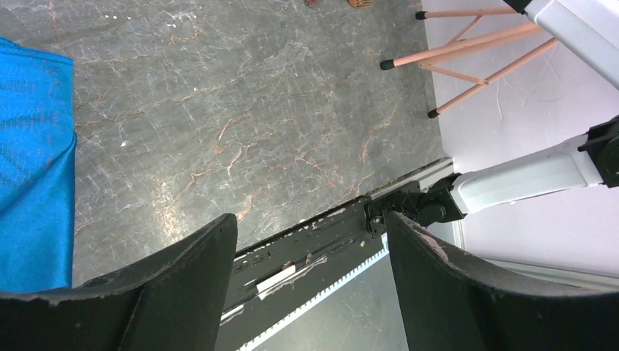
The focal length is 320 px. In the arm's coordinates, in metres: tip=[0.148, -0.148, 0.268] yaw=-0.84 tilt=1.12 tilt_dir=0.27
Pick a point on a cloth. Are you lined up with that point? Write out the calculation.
Cloth: pixel (37, 134)
Going straight down, the gripper lands at: (150, 204)
Gap right in the image ~ -0.096 m
Gap up in the image ~ 0.063 m
Image right, in the arm's axes = (cos(yaw), sin(yaw)) = (cos(-0.84), sin(-0.84)) = (0.667, -0.745)
Image up, in the arm's axes = (-sin(yaw), cos(yaw)) = (0.745, 0.667)
Move = gap right * image right + gap up * image up = -0.096 * (0.667, -0.745) + 0.063 * (0.745, 0.667) = (-0.017, 0.114) m
Goal = tip + move = (0.148, -0.148) + (-0.017, 0.114) = (0.131, -0.034) m
Distance to move = sqrt((-0.017)**2 + 0.114**2) = 0.115 m
Lined up (within 0.02 m)? 0.115 >= 0.02, so no
